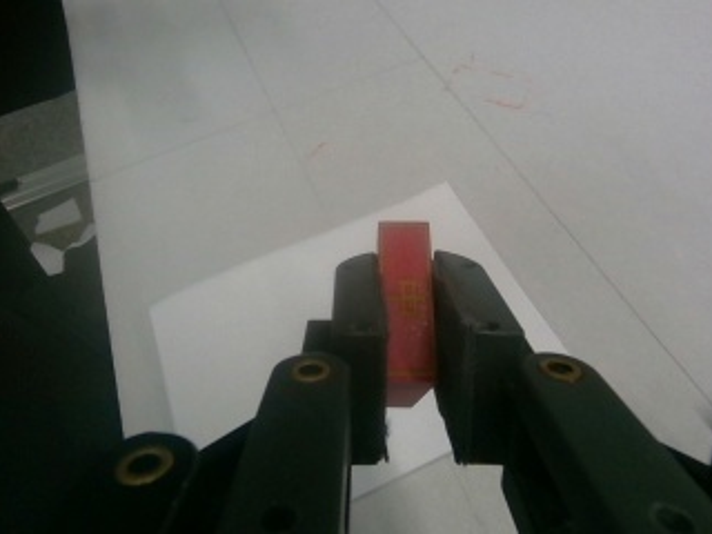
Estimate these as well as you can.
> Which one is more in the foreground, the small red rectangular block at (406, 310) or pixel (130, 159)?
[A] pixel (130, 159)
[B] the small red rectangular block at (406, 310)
B
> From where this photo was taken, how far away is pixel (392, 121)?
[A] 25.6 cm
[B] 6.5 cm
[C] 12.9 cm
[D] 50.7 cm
A
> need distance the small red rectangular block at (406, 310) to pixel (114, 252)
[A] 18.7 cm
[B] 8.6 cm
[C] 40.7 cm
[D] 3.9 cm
A
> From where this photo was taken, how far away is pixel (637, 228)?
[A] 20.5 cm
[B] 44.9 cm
A
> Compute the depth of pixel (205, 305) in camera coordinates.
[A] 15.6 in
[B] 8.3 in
B
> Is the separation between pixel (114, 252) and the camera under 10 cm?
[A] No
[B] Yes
A
